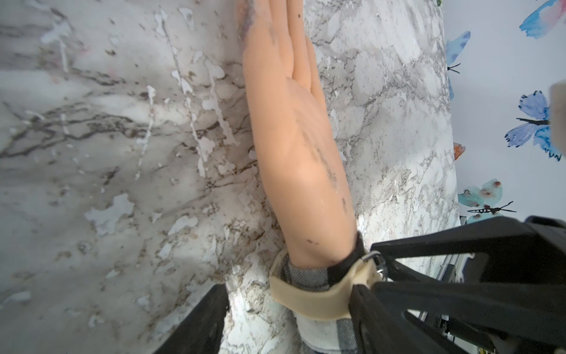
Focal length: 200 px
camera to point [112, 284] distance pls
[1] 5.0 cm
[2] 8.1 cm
2
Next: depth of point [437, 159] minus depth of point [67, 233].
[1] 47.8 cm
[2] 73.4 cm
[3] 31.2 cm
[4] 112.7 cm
3
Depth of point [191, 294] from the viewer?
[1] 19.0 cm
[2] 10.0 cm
2
